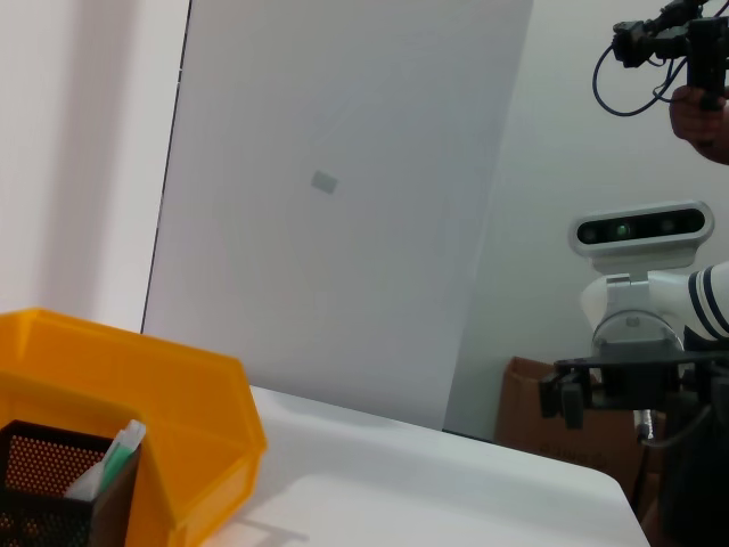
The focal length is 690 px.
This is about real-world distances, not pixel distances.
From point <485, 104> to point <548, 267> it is 2058 millimeters.
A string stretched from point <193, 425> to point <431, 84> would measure 487 millimeters.
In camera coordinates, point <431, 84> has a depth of 811 millimeters.
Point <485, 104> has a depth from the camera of 811 millimeters.
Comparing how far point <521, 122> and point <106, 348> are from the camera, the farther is point <521, 122>.
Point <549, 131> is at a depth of 2616 millimeters.
